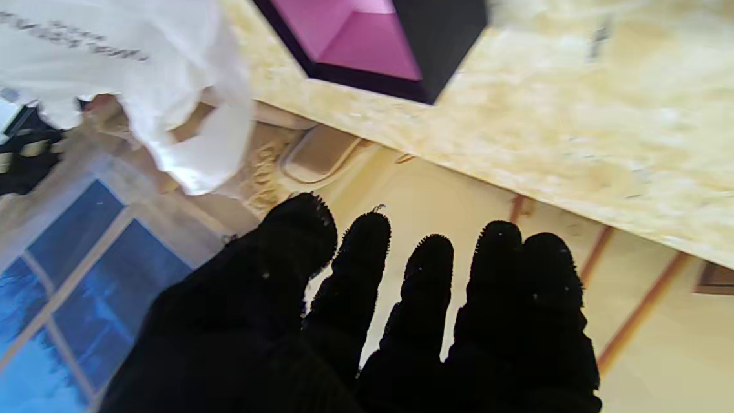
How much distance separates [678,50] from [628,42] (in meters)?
0.024

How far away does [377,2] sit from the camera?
0.287 m

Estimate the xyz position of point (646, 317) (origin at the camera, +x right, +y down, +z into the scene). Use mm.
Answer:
(283, 112, 349)

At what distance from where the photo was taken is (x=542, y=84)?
0.262 meters

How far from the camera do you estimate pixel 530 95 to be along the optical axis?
0.915ft

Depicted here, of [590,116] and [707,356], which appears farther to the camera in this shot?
[707,356]

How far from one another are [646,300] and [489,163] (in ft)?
0.702

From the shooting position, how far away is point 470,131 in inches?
14.60

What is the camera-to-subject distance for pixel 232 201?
1.926ft

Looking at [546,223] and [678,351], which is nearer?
[678,351]

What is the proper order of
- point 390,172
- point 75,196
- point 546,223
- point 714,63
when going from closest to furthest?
1. point 714,63
2. point 546,223
3. point 390,172
4. point 75,196

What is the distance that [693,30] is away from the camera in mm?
175

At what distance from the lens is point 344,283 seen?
120 millimetres

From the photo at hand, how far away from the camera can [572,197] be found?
36.3 centimetres

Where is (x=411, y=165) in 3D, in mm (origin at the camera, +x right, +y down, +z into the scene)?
(65, -60, 523)

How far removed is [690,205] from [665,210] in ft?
0.072

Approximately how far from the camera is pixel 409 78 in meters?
0.242

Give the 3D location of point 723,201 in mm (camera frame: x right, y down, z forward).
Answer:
(262, -4, 255)

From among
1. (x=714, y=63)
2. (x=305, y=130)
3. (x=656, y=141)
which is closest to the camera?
(x=714, y=63)

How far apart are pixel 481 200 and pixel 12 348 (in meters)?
0.856

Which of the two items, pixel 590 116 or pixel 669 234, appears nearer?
pixel 590 116

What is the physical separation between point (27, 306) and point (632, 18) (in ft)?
3.245

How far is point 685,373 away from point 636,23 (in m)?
0.317
